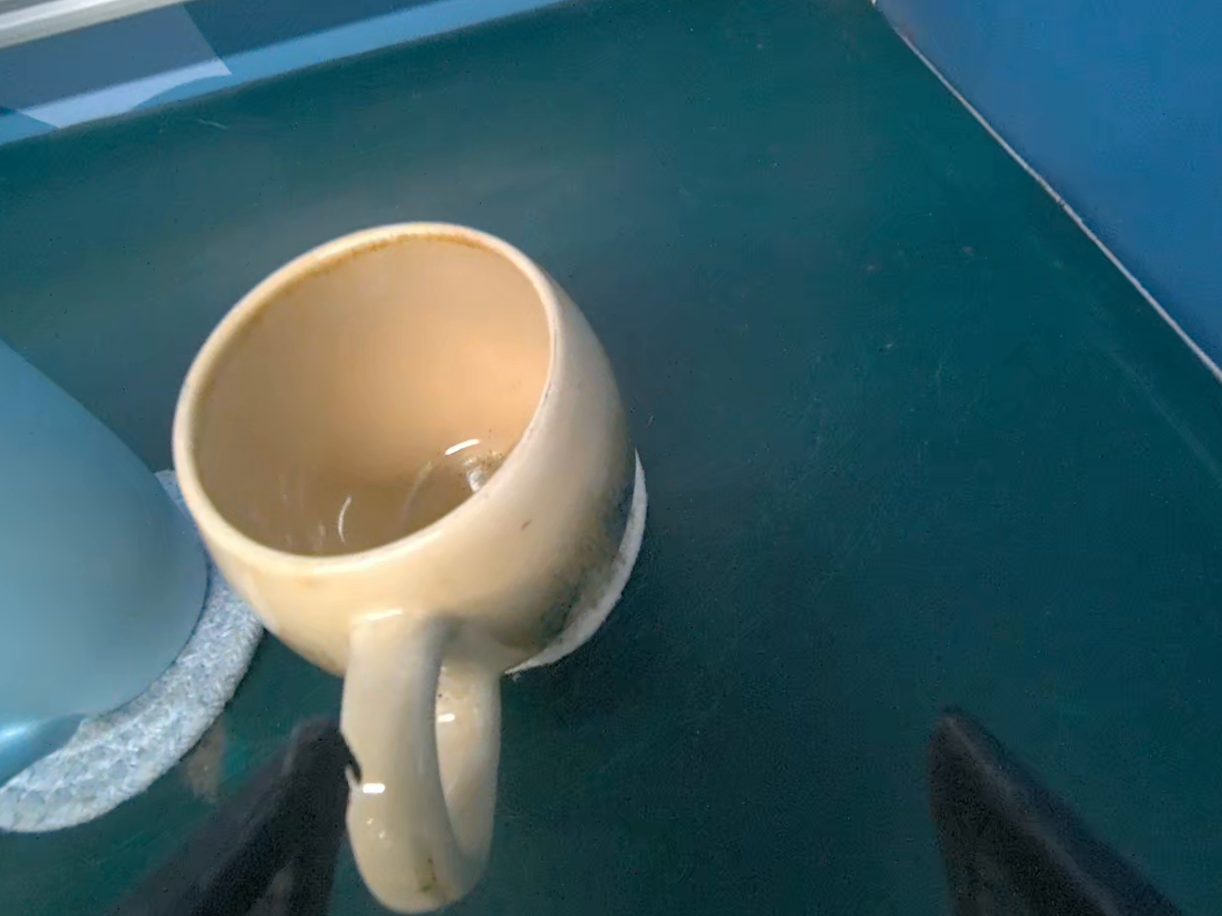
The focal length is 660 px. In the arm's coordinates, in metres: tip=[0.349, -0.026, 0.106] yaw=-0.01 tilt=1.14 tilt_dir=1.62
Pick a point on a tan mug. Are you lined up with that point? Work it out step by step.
Tan mug: pixel (407, 444)
Going straight down, the gripper lands at: (661, 833)
Error right in the picture ≈ -0.072 m
Error up in the picture ≈ 0.093 m
Picture right, in the arm's axes = (cos(yaw), sin(yaw)) = (cos(-0.01), sin(-0.01)) = (1.000, -0.010)
Picture up, in the arm's axes = (-sin(yaw), cos(yaw)) = (0.010, 1.000)
Move = error right × picture right + error up × picture up = -0.072 × (1.000, -0.010) + 0.093 × (0.010, 1.000) = (-0.071, 0.094) m
Goal = tip + move = (0.349, -0.026) + (-0.071, 0.094) = (0.278, 0.068) m
Distance to move = √((-0.071)² + 0.094²) = 0.118 m
Lined up (within 0.02 m)? 0.118 ≥ 0.02, so no
